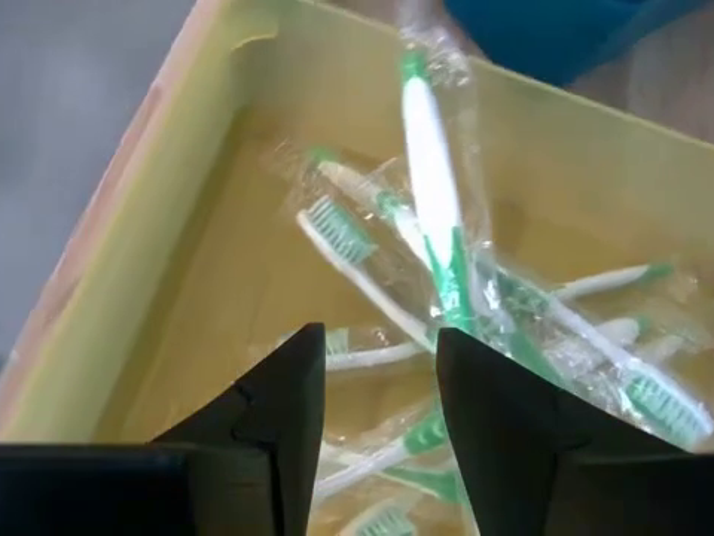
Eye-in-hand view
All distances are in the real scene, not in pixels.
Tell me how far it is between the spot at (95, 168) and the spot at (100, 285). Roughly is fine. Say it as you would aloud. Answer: eight centimetres
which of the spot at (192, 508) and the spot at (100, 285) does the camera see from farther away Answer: the spot at (100, 285)
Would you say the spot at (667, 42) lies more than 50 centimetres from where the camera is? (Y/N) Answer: N
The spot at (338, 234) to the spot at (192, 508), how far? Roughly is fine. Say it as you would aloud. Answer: fifteen centimetres
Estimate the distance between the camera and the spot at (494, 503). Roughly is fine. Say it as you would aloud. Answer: eight centimetres
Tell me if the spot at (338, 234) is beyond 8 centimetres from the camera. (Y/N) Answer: Y
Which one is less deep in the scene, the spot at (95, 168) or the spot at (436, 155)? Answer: the spot at (436, 155)
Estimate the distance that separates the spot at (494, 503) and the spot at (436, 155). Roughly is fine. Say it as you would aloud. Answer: ten centimetres
